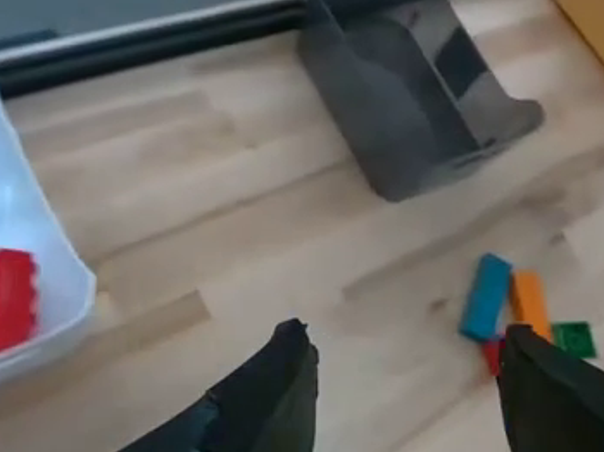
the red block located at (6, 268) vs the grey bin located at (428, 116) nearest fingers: red block
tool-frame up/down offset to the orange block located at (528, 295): down by 0.138 m
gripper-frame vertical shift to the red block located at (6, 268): down by 0.064 m
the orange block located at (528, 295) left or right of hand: right
